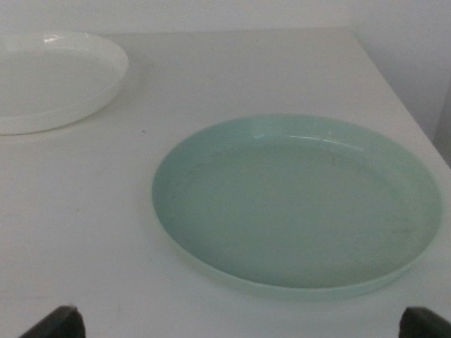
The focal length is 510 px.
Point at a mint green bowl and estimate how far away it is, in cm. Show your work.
Location: (298, 200)
Endpoints: (154, 184), (437, 224)
Apparent span = √((437 - 154)² + (224 - 184)²) = 286 px
Physical span ≈ 18.2 cm
Depth = focal length × physical span / apparent span = 510 × 18.2 / 286 = 32.5 cm
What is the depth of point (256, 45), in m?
0.555
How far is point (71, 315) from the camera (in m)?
0.107
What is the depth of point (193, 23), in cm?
57.8
